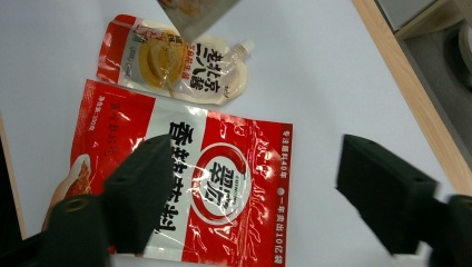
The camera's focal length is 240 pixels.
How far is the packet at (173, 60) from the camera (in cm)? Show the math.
Real size ≈ 16.1 cm
Edges: (102, 46), (246, 76)
Size in the image = √((246 - 102)² + (76 - 46)²) = 147 px
Depth = focal length × real size / size in the image = 240 × 16.1 / 147 = 26.3 cm
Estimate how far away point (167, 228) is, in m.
0.23
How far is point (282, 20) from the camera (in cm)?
35.4
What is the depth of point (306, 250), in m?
0.26
